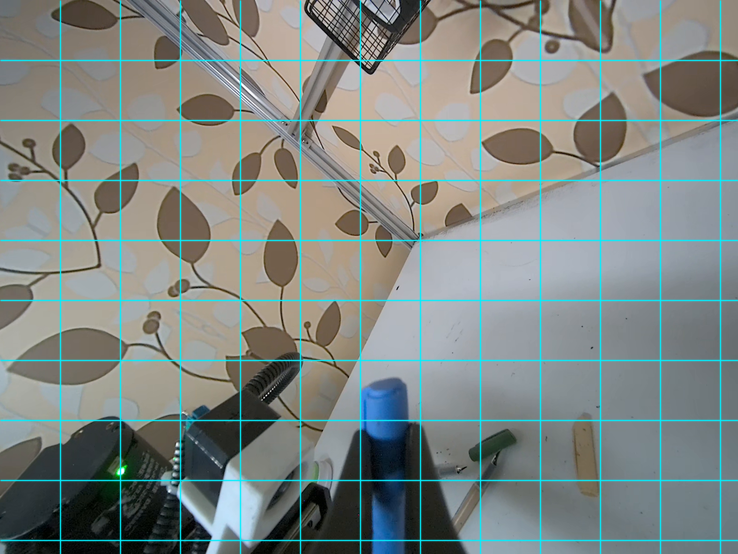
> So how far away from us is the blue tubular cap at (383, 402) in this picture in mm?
87mm
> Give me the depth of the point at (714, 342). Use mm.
237mm
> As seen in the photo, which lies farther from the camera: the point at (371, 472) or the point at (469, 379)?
The point at (469, 379)
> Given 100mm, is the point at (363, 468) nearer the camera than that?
Yes
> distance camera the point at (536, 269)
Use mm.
439mm
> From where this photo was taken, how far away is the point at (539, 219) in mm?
491mm
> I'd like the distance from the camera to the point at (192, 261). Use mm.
696mm
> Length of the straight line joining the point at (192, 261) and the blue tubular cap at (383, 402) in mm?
723mm
